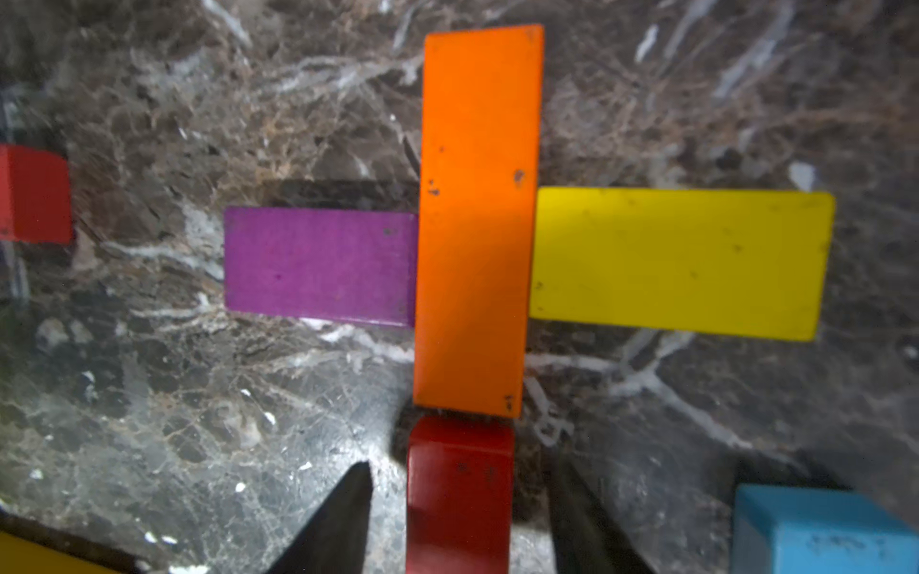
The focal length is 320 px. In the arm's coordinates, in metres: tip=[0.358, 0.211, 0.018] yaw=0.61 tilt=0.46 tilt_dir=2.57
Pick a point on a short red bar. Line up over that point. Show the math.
Short red bar: pixel (460, 496)
Where the gripper would land: (457, 478)
Offset right in the picture ≈ 0.003 m
Offset up in the picture ≈ 0.000 m
Picture right, in the arm's axes = (cos(yaw), sin(yaw)) = (cos(0.61), sin(0.61)) = (0.820, 0.573)
Picture up, in the arm's axes = (-sin(yaw), cos(yaw)) = (-0.573, 0.820)
Move = offset right × picture right + offset up × picture up = 0.003 × (0.820, 0.573) + 0.000 × (-0.573, 0.820) = (0.002, 0.002) m
New position = tip + move = (0.358, 0.211) + (0.002, 0.002) = (0.360, 0.213) m
Length of the move = √(0.002² + 0.002²) = 0.003 m
Lined up to begin with (within 0.02 m)? 0.003 < 0.02, so yes
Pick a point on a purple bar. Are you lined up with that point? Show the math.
Purple bar: pixel (319, 265)
Where the gripper would land: (457, 478)
Offset right in the picture ≈ -0.037 m
Offset up in the picture ≈ 0.059 m
Picture right, in the arm's axes = (cos(yaw), sin(yaw)) = (cos(0.61), sin(0.61)) = (0.820, 0.573)
Picture up, in the arm's axes = (-sin(yaw), cos(yaw)) = (-0.573, 0.820)
Move = offset right × picture right + offset up × picture up = -0.037 × (0.820, 0.573) + 0.059 × (-0.573, 0.820) = (-0.064, 0.027) m
New position = tip + move = (0.358, 0.211) + (-0.064, 0.027) = (0.294, 0.238) m
Length of the move = √((-0.064)² + 0.027²) = 0.069 m
Lined up (within 0.02 m)? 0.069 ≥ 0.02, so no
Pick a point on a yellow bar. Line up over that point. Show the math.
Yellow bar: pixel (681, 263)
Where the gripper would land: (457, 478)
Offset right in the picture ≈ 0.053 m
Offset up in the picture ≈ 0.059 m
Picture right, in the arm's axes = (cos(yaw), sin(yaw)) = (cos(0.61), sin(0.61)) = (0.820, 0.573)
Picture up, in the arm's axes = (-sin(yaw), cos(yaw)) = (-0.573, 0.820)
Move = offset right × picture right + offset up × picture up = 0.053 × (0.820, 0.573) + 0.059 × (-0.573, 0.820) = (0.010, 0.079) m
New position = tip + move = (0.358, 0.211) + (0.010, 0.079) = (0.368, 0.290) m
Length of the move = √(0.010² + 0.079²) = 0.080 m
Lined up to begin with (within 0.02 m)? 0.080 ≥ 0.02, so no
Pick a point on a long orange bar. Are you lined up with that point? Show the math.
Long orange bar: pixel (474, 218)
Where the gripper would land: (457, 478)
Offset right in the picture ≈ 0.007 m
Offset up in the picture ≈ 0.069 m
Picture right, in the arm's axes = (cos(yaw), sin(yaw)) = (cos(0.61), sin(0.61)) = (0.820, 0.573)
Picture up, in the arm's axes = (-sin(yaw), cos(yaw)) = (-0.573, 0.820)
Move = offset right × picture right + offset up × picture up = 0.007 × (0.820, 0.573) + 0.069 × (-0.573, 0.820) = (-0.034, 0.061) m
New position = tip + move = (0.358, 0.211) + (-0.034, 0.061) = (0.324, 0.272) m
Length of the move = √((-0.034)² + 0.061²) = 0.070 m
Lined up (within 0.02 m)? 0.070 ≥ 0.02, so no
